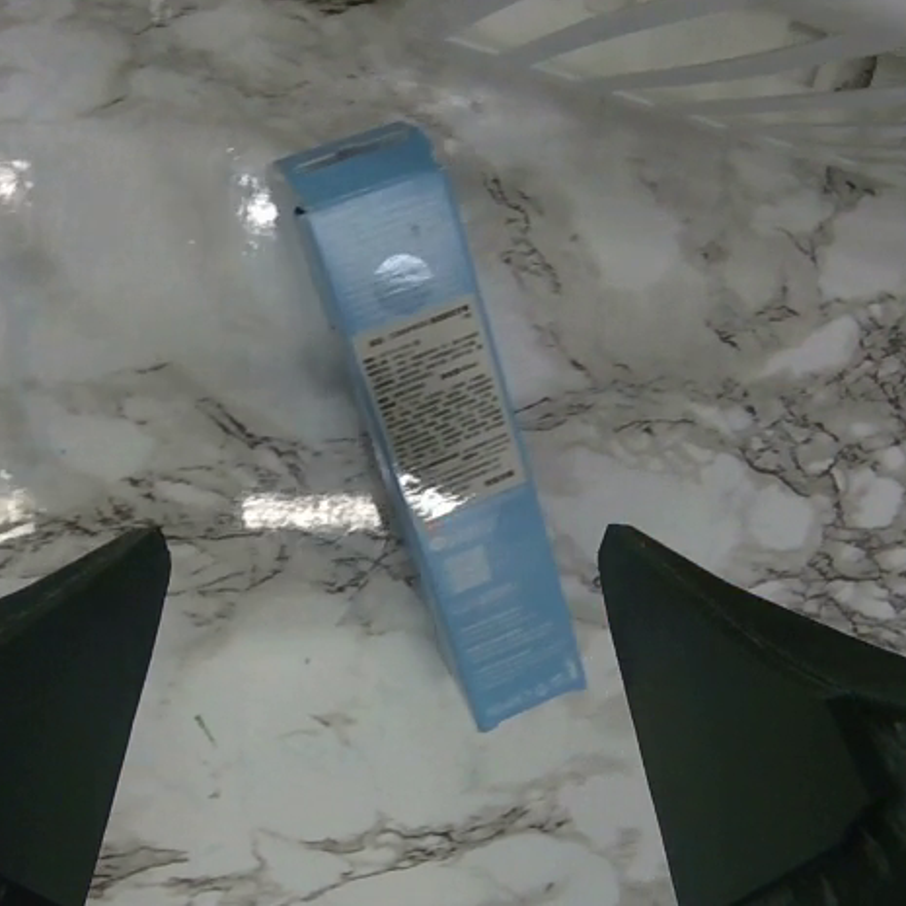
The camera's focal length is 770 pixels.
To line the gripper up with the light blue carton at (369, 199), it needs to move 0.003 m left.
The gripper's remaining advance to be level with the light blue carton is 0.080 m.
